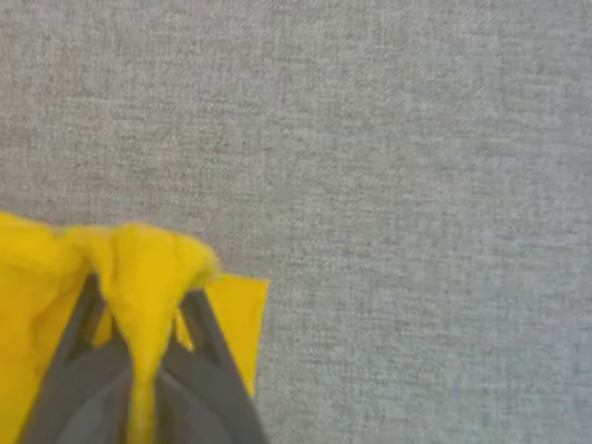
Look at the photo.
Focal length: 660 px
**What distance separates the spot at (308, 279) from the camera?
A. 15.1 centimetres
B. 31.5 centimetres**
A

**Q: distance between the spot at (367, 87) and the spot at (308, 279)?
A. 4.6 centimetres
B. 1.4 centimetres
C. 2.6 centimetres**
A

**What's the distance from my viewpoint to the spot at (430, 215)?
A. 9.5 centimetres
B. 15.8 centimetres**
B

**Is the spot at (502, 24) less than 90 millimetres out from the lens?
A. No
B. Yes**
A

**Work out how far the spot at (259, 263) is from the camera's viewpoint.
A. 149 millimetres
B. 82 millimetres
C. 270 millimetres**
A

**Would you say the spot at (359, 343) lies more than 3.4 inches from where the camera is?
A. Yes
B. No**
A

